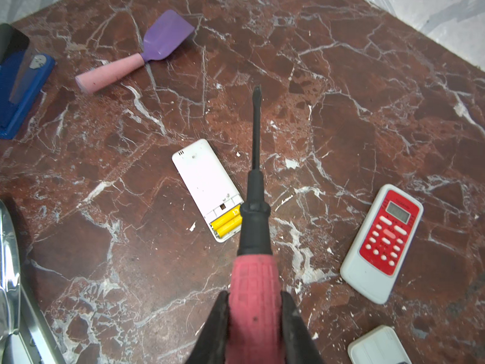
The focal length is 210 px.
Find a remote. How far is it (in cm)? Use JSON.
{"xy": [202, 176], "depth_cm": 26.8}
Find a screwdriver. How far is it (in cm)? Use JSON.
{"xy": [253, 274], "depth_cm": 8.4}
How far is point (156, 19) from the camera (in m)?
0.393
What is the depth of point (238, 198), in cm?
26.3
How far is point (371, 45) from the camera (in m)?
0.375
